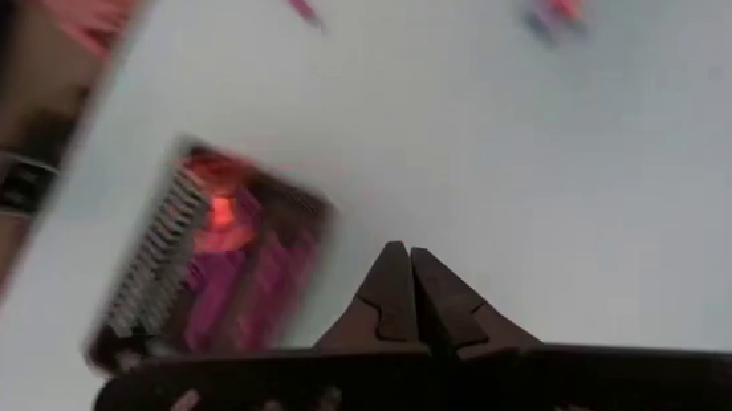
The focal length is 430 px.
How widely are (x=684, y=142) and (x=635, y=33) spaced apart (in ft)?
0.259

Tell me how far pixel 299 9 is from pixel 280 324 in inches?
9.56

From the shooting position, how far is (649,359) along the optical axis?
36 mm

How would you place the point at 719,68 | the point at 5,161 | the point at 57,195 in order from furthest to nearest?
the point at 57,195 → the point at 5,161 → the point at 719,68

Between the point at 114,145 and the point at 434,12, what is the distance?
0.923 ft

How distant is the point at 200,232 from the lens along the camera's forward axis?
1.001 ft

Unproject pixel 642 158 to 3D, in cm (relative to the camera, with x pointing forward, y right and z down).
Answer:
(26.9, 17.6, -3.0)

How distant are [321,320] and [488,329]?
0.808 feet

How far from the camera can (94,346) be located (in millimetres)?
281

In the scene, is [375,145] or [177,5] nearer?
[375,145]

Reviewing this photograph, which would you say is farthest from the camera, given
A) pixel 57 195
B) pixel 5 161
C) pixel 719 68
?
pixel 57 195

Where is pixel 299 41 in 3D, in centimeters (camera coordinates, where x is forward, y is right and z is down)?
(33.7, -5.3, -13.0)

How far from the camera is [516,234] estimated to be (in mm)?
280

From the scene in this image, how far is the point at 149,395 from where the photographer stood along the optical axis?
37 mm

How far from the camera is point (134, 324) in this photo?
0.285 metres

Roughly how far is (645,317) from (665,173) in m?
0.090

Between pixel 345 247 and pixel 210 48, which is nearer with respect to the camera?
pixel 345 247

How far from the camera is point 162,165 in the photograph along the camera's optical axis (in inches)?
13.65

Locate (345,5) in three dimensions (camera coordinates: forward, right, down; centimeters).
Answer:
(33.2, -1.6, -15.6)

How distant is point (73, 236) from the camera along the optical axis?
1.157 ft

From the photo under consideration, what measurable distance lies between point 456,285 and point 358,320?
2.3 centimetres

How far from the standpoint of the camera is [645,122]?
0.271 m

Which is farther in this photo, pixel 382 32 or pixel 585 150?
pixel 382 32
